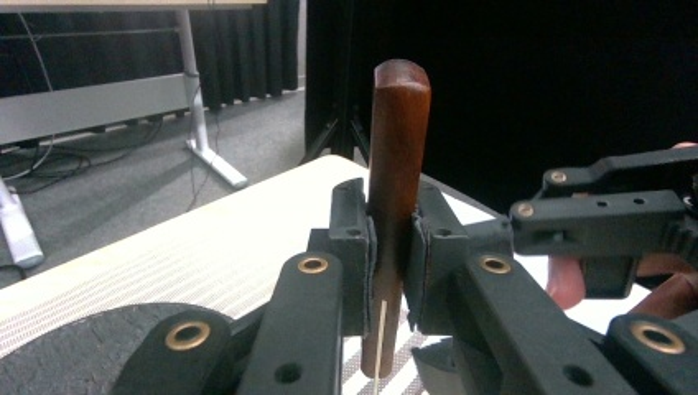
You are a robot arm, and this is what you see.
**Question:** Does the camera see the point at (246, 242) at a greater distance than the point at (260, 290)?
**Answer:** yes

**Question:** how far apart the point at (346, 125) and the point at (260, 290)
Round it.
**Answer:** about 1.2 meters

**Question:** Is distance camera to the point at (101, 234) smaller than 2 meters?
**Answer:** yes

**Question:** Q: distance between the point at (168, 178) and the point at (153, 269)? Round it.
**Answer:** about 1.4 meters

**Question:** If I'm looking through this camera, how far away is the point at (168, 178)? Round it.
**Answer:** about 1.6 meters

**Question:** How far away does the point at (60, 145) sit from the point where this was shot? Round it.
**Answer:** about 1.7 meters

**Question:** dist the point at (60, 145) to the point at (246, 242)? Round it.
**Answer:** about 1.9 meters

